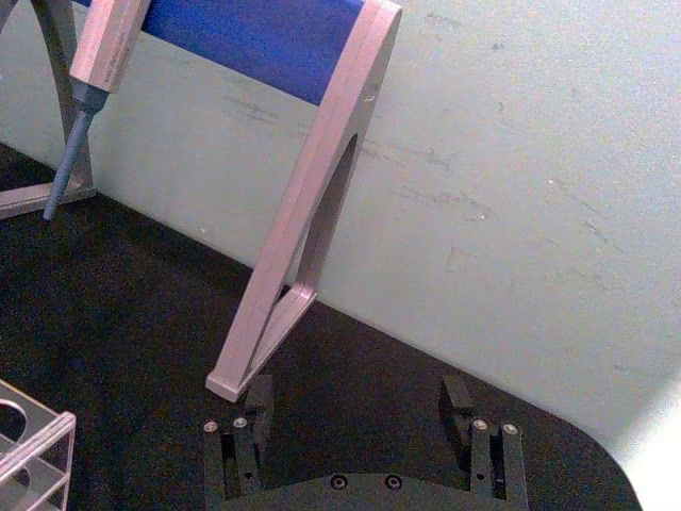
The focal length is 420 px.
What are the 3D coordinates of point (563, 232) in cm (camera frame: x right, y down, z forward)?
(20.1, -2.1, 37.2)

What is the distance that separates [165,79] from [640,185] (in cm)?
45.2

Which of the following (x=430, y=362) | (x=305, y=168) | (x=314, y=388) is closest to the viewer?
(x=305, y=168)

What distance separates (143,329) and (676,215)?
446 mm

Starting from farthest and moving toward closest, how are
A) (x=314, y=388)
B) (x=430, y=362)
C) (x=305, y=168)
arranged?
(x=430, y=362) → (x=314, y=388) → (x=305, y=168)

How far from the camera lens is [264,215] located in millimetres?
451

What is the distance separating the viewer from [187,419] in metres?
0.279

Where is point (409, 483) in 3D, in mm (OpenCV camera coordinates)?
(17, 55, 101)

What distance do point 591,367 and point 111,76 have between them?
0.475 meters

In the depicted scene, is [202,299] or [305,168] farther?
[202,299]

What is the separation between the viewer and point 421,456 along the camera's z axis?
1.053 ft

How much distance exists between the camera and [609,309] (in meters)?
0.383

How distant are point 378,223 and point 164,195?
0.813 ft

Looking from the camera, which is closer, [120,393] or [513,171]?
[120,393]

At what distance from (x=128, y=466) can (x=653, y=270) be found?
0.430 m

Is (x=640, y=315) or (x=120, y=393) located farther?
(x=640, y=315)

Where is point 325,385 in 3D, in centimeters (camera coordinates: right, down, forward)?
(-1.1, 10.8, 34.8)

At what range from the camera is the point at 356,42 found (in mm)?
248

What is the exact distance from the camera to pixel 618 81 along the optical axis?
0.323m

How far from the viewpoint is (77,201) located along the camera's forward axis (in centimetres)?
46.0

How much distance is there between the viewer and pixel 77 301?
33.5cm

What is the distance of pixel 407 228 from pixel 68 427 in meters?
0.313

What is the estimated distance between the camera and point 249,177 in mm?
440
